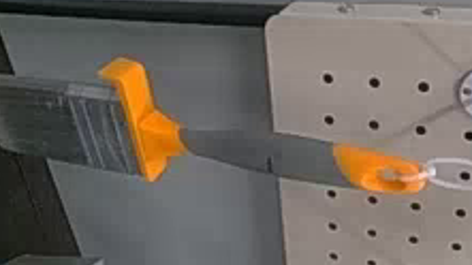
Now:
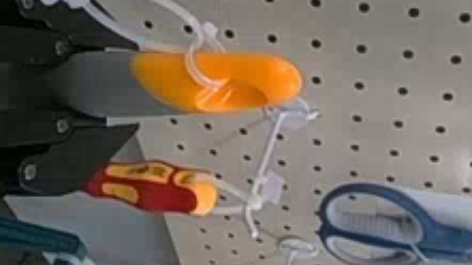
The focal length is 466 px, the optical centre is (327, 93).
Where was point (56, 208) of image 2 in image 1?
out of view
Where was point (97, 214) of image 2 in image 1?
out of view
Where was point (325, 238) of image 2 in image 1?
out of view
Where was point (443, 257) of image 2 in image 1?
out of view
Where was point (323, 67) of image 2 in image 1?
out of view
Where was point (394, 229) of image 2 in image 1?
out of view
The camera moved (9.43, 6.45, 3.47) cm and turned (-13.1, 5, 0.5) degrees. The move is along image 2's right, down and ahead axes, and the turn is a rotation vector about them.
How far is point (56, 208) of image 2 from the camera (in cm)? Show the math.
In image 1: out of view, so can't triangulate
Estimated depth ≈ 56.6 cm
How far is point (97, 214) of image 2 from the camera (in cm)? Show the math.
In image 1: out of view, so can't triangulate
Estimated depth ≈ 55.5 cm
